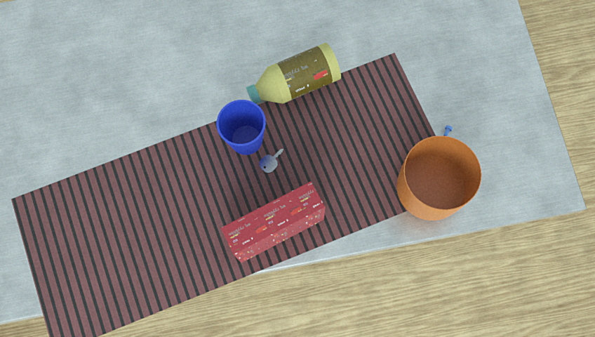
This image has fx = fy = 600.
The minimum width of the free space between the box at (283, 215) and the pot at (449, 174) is 12cm.
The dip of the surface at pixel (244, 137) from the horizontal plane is 0°.
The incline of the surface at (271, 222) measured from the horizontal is 0°.
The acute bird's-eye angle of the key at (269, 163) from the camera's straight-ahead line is 48°.
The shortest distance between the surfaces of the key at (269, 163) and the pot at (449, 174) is 18cm.
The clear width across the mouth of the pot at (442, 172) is 11cm.
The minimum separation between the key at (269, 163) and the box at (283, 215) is 6cm.
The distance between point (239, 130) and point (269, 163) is 7cm.
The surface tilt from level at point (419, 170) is 0°.
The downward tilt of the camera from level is 74°.
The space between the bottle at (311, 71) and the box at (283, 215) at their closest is 15cm.
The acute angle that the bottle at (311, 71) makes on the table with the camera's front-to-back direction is 70°.
